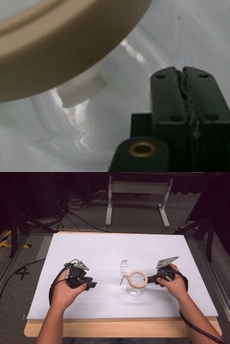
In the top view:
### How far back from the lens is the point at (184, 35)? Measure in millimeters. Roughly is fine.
161mm.

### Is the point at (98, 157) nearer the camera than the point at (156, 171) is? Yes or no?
No.

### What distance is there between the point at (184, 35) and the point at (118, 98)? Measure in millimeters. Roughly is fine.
46mm.

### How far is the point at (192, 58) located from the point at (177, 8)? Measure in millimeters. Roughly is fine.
32mm.

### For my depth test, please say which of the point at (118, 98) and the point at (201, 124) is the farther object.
The point at (118, 98).

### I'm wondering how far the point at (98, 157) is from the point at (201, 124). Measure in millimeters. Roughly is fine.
79mm.

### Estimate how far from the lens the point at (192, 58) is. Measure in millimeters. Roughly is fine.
154mm.

